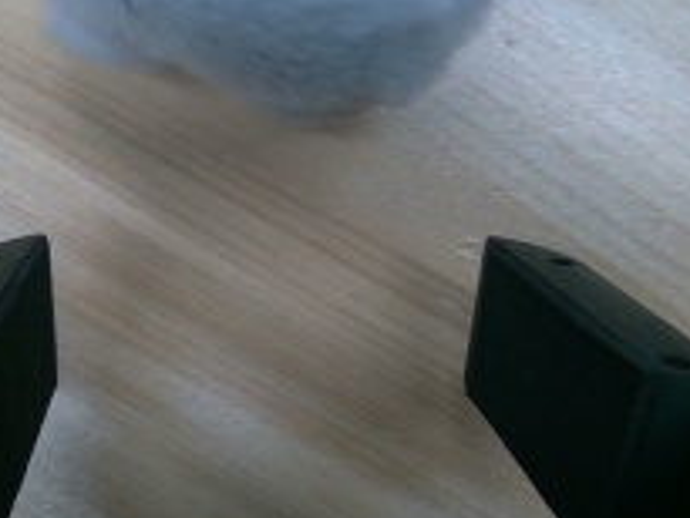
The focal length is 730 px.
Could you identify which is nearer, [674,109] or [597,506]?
[597,506]

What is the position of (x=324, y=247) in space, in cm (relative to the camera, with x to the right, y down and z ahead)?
(-0.4, -0.2, 11.5)

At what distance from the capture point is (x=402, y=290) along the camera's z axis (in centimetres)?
11.7

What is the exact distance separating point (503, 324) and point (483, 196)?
0.105ft

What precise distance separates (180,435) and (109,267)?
0.029 meters

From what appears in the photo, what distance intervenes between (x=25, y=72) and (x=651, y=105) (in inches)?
3.77

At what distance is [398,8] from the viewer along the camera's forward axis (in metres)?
0.073

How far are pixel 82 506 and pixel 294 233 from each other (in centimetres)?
5.5

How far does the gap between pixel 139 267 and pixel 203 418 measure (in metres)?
0.026

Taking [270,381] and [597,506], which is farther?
[270,381]

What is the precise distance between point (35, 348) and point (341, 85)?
1.84 inches

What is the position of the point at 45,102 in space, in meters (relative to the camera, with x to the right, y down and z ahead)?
(-0.046, -0.024, 0.107)

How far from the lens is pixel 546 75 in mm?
119

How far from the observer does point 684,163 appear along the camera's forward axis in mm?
123

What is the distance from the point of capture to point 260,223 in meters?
0.113

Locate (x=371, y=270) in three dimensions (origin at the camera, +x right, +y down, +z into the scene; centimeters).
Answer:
(0.4, 0.2, 11.6)

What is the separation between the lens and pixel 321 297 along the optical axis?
4.54 inches

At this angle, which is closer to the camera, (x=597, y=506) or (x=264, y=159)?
(x=597, y=506)

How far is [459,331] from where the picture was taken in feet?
0.390

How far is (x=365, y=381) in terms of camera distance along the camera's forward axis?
0.384 ft

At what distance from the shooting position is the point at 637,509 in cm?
7.6
